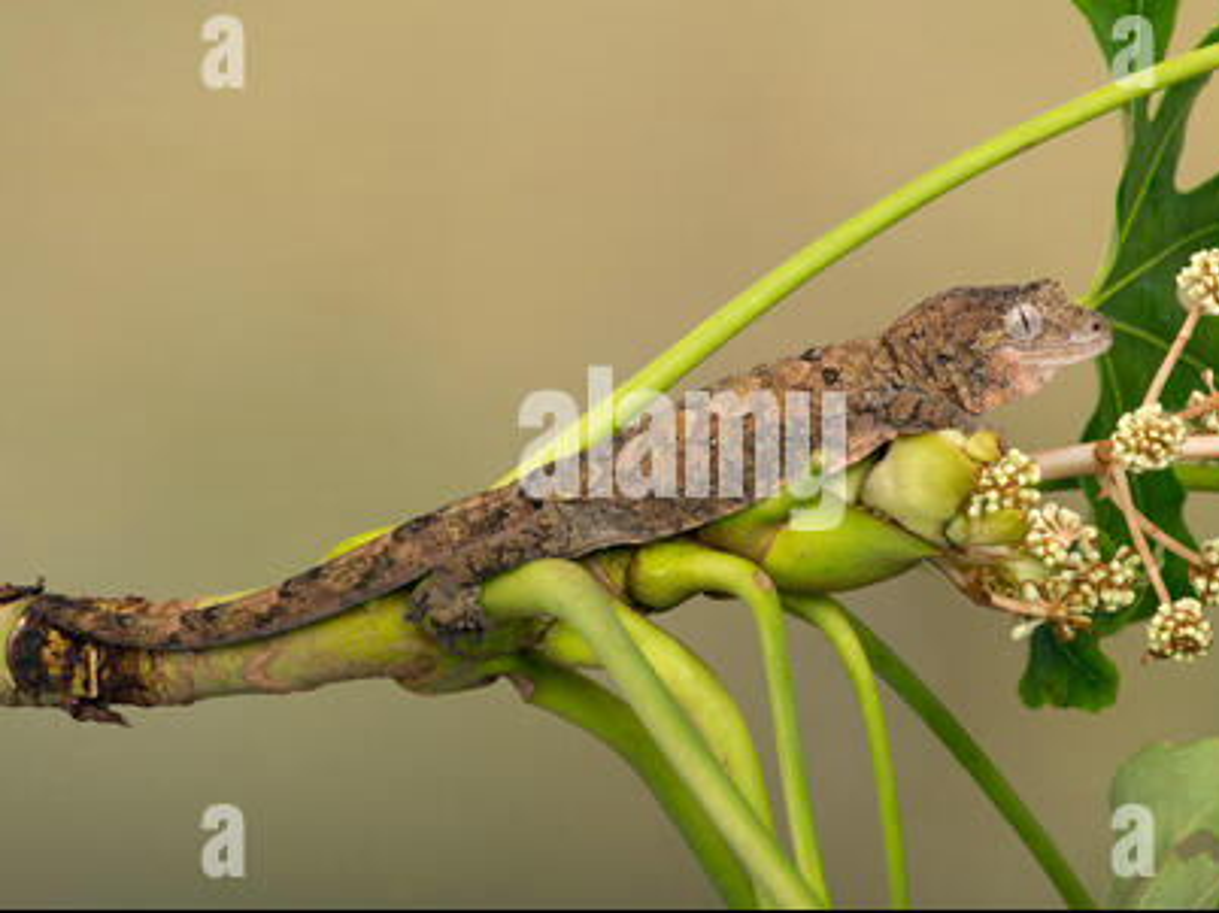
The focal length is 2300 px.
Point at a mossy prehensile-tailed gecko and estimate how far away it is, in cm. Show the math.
Location: (568, 526)
Opposite edges: (31, 626), (1096, 316)
Span in pixels = sqrt((1096 - 31)**2 + (626 - 316)**2) = 1109 px
Actual span ~ 14.0 cm
Distance from the camera = focal length * actual span / span in pixels = 2300 * 14.0 / 1109 = 29.0 cm
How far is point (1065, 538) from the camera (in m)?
0.273
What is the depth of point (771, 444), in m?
0.285
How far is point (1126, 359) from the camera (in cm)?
34.1
